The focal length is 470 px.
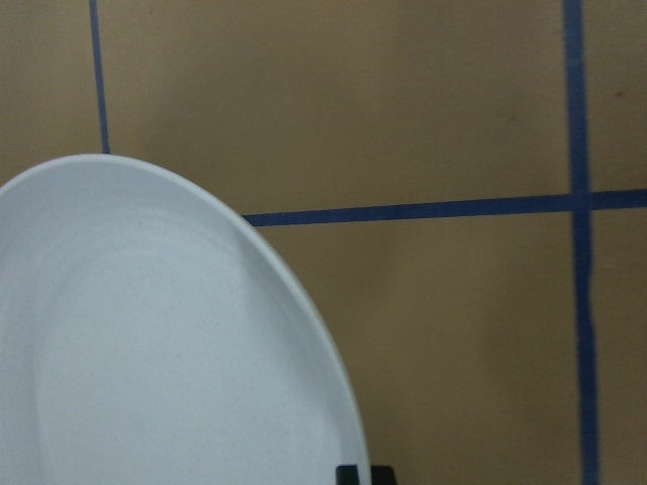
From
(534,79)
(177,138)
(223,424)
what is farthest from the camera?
(177,138)

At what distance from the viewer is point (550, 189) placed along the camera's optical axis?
0.272 meters

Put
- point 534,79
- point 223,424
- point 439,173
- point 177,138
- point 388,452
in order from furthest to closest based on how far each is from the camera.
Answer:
point 177,138 > point 388,452 > point 439,173 > point 534,79 > point 223,424

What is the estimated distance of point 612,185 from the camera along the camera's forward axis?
25.8 centimetres

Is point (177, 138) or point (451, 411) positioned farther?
point (177, 138)

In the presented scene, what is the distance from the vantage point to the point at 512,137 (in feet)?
0.915

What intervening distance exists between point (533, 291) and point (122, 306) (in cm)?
22.6

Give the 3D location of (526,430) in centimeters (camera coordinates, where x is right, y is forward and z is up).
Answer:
(12.4, 28.8, -11.7)

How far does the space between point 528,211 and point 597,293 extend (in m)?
0.060

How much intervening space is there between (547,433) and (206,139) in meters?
0.325

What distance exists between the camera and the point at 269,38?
0.352 metres

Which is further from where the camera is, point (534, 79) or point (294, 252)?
point (294, 252)

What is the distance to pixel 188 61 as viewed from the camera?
0.391 meters

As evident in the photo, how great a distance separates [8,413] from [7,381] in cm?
1.5

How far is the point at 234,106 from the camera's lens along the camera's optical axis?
373 mm

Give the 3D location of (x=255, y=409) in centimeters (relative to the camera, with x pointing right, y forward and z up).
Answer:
(-2.6, 17.3, -6.2)

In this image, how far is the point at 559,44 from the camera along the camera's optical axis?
0.263 metres

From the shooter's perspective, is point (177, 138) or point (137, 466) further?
point (177, 138)

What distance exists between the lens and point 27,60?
494mm

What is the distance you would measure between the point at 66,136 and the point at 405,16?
0.359 m

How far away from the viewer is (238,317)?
0.173 m

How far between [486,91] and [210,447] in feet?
0.803

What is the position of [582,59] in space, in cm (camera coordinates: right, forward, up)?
(14.3, 25.9, 10.1)
